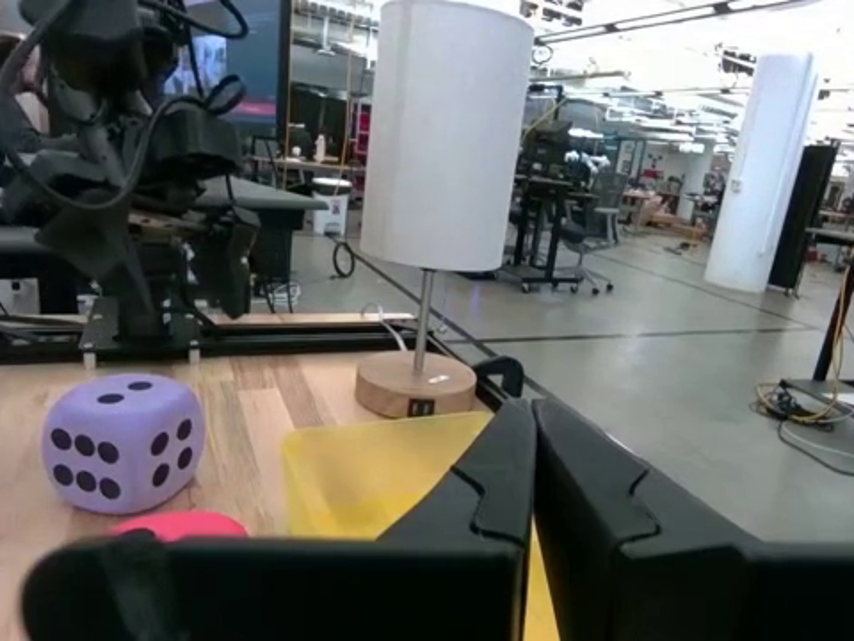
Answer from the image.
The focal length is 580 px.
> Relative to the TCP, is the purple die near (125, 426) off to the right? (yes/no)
No
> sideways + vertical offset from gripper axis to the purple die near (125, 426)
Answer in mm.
255 mm to the left, 153 mm down
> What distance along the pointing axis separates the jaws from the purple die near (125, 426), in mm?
252 mm
